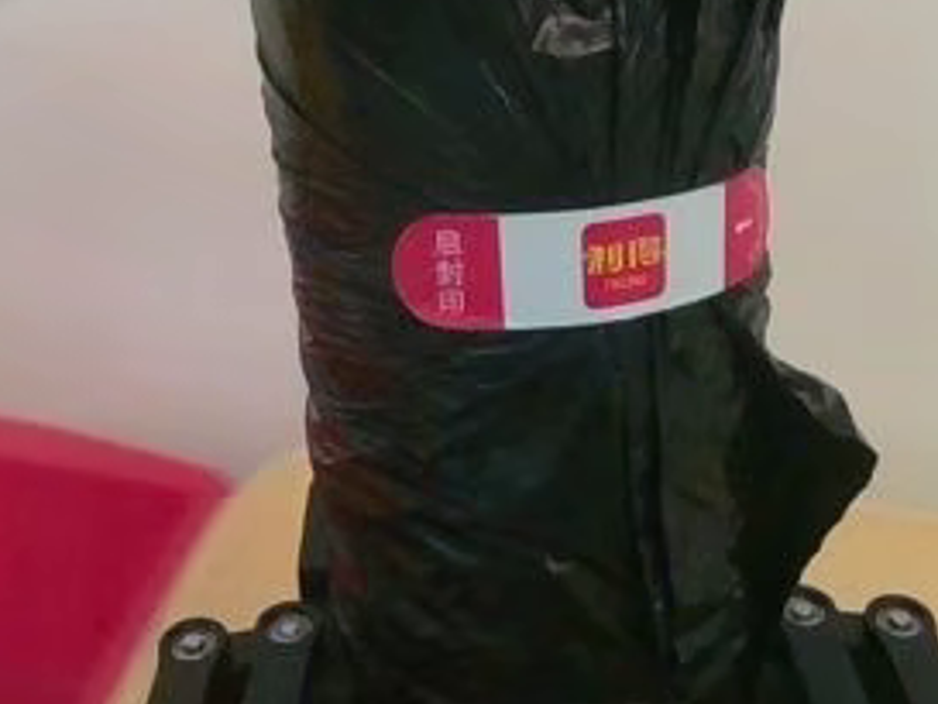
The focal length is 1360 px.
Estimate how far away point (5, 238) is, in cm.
41.7
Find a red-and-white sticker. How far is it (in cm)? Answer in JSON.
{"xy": [472, 273], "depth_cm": 11.0}
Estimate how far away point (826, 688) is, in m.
0.138
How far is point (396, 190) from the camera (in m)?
0.109
